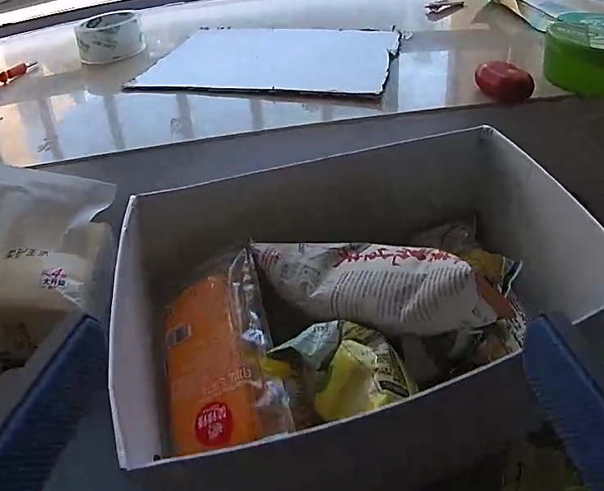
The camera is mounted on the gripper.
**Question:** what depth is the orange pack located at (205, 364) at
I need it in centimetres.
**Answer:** 28.9 centimetres.

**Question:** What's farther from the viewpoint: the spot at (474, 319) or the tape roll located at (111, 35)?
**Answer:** The tape roll located at (111, 35).

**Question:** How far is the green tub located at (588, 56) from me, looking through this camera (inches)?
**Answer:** 16.1 inches.

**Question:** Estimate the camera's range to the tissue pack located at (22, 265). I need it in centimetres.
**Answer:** 33.9 centimetres.

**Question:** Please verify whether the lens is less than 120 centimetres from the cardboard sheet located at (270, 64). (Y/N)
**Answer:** Y.

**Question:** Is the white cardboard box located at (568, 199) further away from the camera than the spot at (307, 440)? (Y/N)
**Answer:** Y.

